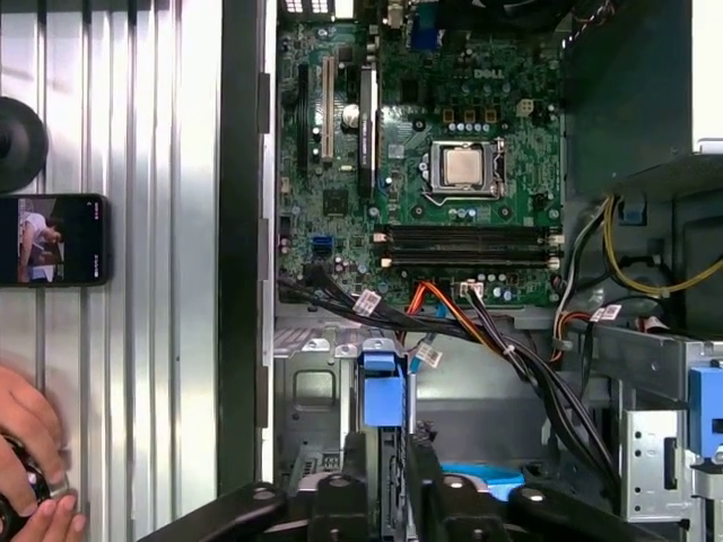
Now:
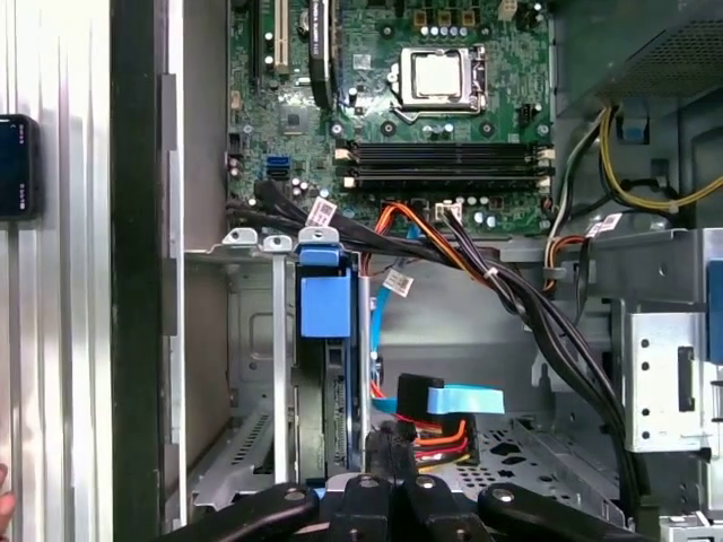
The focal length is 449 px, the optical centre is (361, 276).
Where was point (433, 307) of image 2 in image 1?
[454, 366]
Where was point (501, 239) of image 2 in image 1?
[515, 308]
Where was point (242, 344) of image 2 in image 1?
[286, 398]
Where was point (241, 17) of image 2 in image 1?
[290, 111]
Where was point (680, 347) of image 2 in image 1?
[666, 437]
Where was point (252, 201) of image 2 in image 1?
[300, 276]
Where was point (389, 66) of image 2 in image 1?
[420, 155]
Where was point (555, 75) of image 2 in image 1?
[565, 163]
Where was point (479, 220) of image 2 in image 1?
[497, 294]
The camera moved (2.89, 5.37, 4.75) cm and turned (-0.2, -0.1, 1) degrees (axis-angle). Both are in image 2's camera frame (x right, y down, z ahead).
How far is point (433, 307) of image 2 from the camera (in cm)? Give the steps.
Match in image 1: (454, 366)
Lens distortion: small
Without the rotation = (454, 366) rotated by (0.2, 0.1, -1) degrees = (456, 363)
Parallax in y = 363 − 307 = 56 px
Pixels from centre = 363 − 276 = 87 px
Depth = (focal length × move down − pixels from centre × move ahead) / parallax = (449 × 5.37 − 87 × 4.75) / 56 = (2411.13 − 413.25) / 56 = 1997.88 / 56 = 35.7 cm
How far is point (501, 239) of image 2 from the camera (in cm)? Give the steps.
Match in image 1: (515, 308)
Lens distortion: small
Without the rotation = (515, 308) rotated by (0.2, 0.1, -1) degrees = (516, 304)
Parallax in y = 304 − 239 = 65 px
Pixels from centre = 304 − 276 = 28 px
Depth = (focal length × move down − pixels from centre × move ahead) / parallax = (449 × 5.37 − 28 × 4.75) / 65 = (2411.13 − 133) / 65 = 2278.13 / 65 = 35.0 cm
